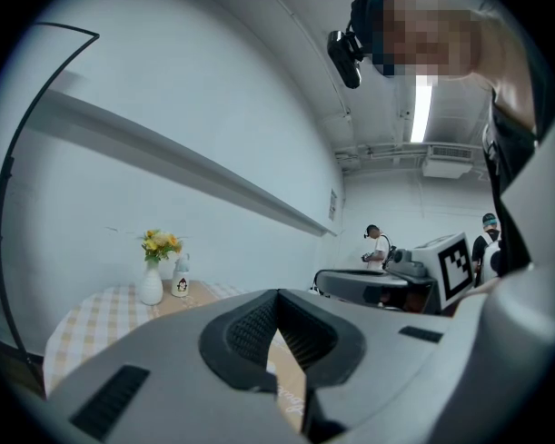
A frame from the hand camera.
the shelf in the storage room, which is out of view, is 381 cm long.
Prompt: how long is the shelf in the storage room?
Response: 381 cm

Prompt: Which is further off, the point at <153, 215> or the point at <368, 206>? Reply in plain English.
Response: The point at <368, 206>, by depth.

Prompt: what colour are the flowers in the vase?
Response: mostly yellow

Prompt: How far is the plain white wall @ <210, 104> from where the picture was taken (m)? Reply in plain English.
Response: 0.59 m.

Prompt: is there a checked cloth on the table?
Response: yes, the table has a checked cloth on it.

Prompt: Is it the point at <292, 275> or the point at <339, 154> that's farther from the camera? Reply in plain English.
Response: That's the point at <339, 154>.

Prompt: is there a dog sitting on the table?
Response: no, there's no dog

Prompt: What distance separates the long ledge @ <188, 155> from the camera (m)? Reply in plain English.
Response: About 0.60 m.

